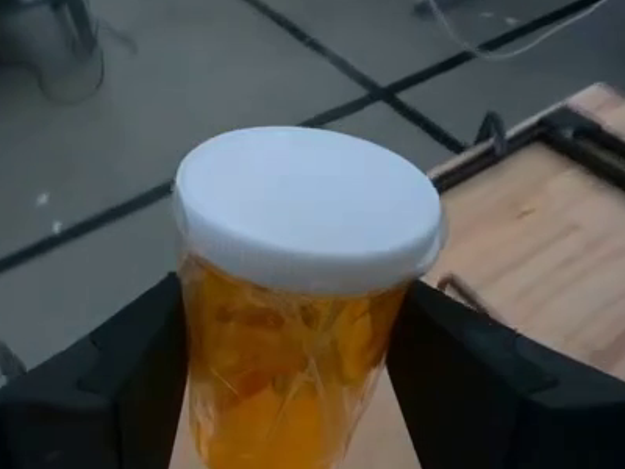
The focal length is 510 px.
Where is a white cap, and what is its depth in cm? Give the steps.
Pixel: (310, 214)
Edges: (177, 210), (441, 210)
Size in pixels = 441 − 177 = 264 px
Actual size ≈ 4.5 cm
Distance from the camera = focal length × actual size / size in pixels = 510 × 4.5 / 264 = 8.7 cm
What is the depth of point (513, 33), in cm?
241.7
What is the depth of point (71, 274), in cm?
166.2
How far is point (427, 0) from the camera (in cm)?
262.4
